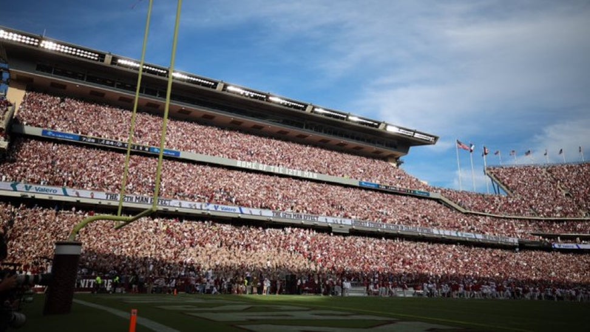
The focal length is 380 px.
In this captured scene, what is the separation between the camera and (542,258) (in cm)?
4784

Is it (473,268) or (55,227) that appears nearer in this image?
(55,227)

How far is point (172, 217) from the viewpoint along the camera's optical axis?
33750 mm

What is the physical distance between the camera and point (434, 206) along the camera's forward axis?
172 feet

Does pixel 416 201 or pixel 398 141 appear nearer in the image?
pixel 416 201

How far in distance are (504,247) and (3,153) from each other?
56220mm

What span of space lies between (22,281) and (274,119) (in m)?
47.3

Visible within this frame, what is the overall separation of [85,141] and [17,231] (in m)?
13.2

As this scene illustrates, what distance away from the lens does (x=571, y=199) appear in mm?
57750

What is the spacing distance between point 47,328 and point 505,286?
38323 millimetres

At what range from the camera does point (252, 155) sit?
45.0 meters

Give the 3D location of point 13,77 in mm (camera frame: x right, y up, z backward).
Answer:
(-28916, 9046, -38594)

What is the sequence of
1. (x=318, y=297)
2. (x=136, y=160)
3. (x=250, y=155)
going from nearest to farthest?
1. (x=318, y=297)
2. (x=136, y=160)
3. (x=250, y=155)

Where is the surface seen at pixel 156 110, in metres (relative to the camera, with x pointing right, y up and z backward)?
(-17.22, 6.89, -46.81)

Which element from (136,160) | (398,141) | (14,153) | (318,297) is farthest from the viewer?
(398,141)

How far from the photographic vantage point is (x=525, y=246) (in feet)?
168

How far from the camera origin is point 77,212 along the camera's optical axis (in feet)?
96.6

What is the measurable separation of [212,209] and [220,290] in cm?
1061

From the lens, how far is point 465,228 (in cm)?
4816

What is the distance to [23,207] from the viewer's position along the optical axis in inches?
1070

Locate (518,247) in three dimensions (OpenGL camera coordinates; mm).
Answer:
(30045, -11007, -50438)

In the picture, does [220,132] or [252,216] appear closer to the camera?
[252,216]

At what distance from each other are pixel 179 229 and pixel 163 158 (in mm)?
10713
